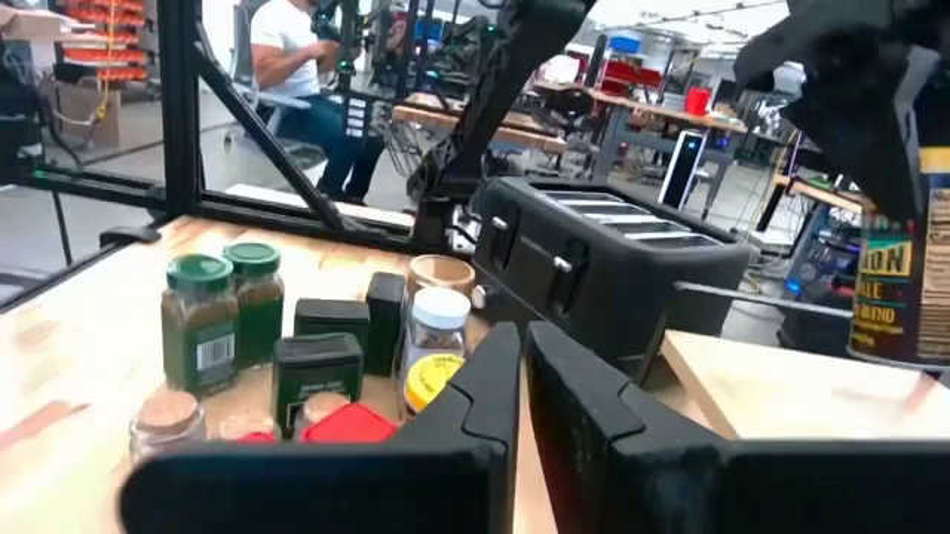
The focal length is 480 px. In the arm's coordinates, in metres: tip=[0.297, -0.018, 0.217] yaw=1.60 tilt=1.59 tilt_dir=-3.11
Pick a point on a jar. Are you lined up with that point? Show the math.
Jar: at (256, 258)
Going straight down, the gripper lands: below the image
Offset right in the image ≈ -0.165 m
Offset up in the image ≈ 0.268 m
Image right, in the arm's axes = (cos(yaw), sin(yaw)) = (cos(1.60), sin(1.60)) = (-0.029, 1.000)
Image up, in the arm's axes = (-sin(yaw), cos(yaw)) = (-1.000, -0.029)
Move = offset right * image right + offset up * image up = -0.165 * (-0.029, 1.000) + 0.268 * (-1.000, -0.029) = (-0.263, -0.173) m
New position = tip + move = (0.297, -0.018) + (-0.263, -0.173) = (0.034, -0.191) m
Distance to move = sqrt((-0.263)^2 + (-0.173)^2) = 0.315 m
Lined up (within 0.02 m)? 0.315 >= 0.02, so no
